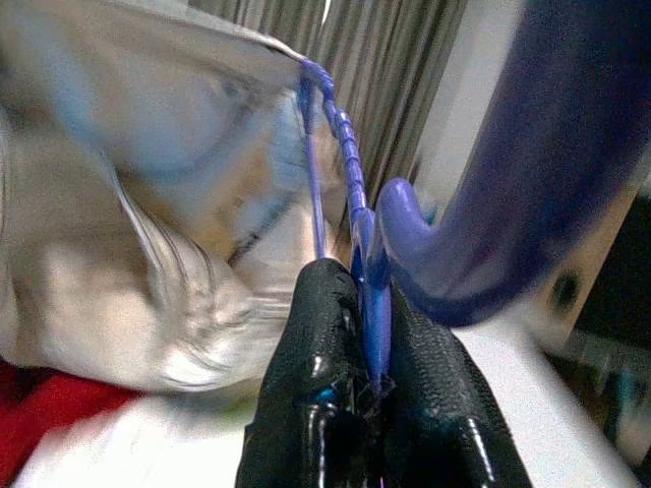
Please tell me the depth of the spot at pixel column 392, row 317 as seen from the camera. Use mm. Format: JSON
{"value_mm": 70}
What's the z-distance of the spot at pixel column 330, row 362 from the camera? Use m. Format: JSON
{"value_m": 0.061}
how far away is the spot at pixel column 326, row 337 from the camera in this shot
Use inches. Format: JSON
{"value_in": 2.5}
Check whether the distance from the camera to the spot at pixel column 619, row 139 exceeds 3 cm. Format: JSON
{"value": true}
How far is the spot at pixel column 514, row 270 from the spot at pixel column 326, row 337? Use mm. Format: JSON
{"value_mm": 29}
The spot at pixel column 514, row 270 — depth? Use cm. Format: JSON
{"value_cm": 5.2}
